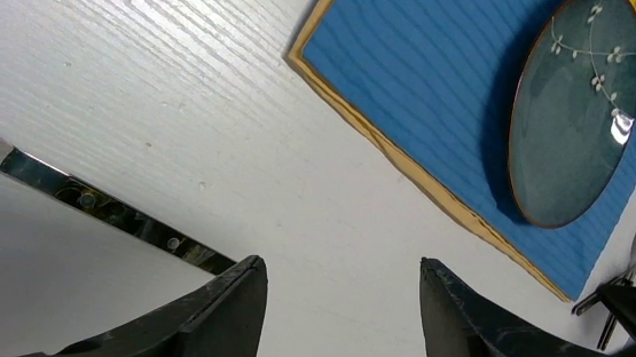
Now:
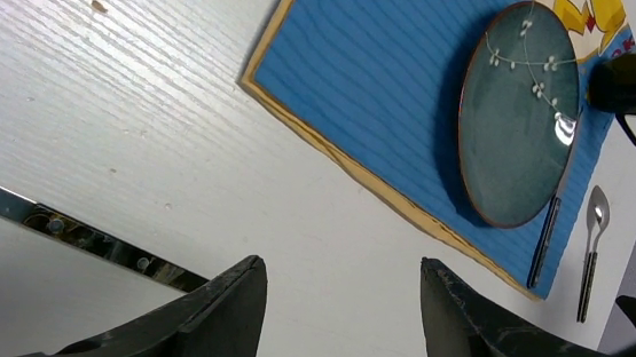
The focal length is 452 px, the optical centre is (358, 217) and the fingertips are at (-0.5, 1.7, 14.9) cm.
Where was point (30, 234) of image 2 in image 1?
[61, 207]
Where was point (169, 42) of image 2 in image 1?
[214, 10]
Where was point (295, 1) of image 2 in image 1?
out of view
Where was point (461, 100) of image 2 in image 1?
[517, 89]
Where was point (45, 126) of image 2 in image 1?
[81, 94]
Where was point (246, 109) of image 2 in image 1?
[291, 86]
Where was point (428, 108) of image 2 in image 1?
[480, 95]
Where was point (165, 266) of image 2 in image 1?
[196, 247]
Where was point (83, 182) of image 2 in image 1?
[117, 155]
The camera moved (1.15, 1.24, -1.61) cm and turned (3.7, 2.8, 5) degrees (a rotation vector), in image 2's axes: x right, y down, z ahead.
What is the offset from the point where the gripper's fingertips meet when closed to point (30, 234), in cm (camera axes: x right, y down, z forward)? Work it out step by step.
Match in image 1: (61, 207)
Lens distortion: small
With the camera's turn undone = (61, 207) rotated by (-3.7, -2.8, -5) degrees = (29, 264)
Parallax in y = 264 − 234 = 30 px
Pixels from centre = 264 − 217 = 47 px
Depth = (focal length × move down − pixels from centre × move ahead) ÷ parallax = (452 × 1.24 − 47 × (-1.61)) ÷ 30 = (560.48 − (-75.67)) ÷ 30 = 636.15 ÷ 30 = 21.2 cm
Right of the camera ≈ -15.6 cm
Down from the camera ≈ 0.8 cm
From the fingertips = (right, down, depth) − fingertips = (-15.6, 0.8, 21.2) − (-0.5, 1.7, 14.9) = (-15.1, -0.9, 6.3) cm
Is that point where the fingertips would close? no
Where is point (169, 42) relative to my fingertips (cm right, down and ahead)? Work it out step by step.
Match in image 1: (214, 10)
Lens distortion: small
With the camera's turn undone = (214, 10) rotated by (-3.7, -2.8, -5) degrees = (177, 55)
Parallax in y = 55 − 42 = 13 px
Pixels from centre = 55 − 217 = -162 px
Depth = (focal length × move down − pixels from centre × move ahead) ÷ parallax = (452 × 1.24 − (-162) × (-1.61)) ÷ 13 = (560.48 − 260.82) ÷ 13 = 299.66 ÷ 13 = 23.1 cm
Right of the camera = (x − centre x) × depth ÷ focal length = (169 − 358) × 23.1 ÷ 452 = -9.7 cm
Down from the camera = (y − centre y) × depth ÷ focal length = (42 − 217) × 23.1 ÷ 452 = -8.9 cm
From the fingertips = (right, down, depth) − fingertips = (-9.7, -8.9, 23.1) − (-0.5, 1.7, 14.9) = (-9.2, -10.6, 8.2) cm
Is that point where the fingertips would close? no
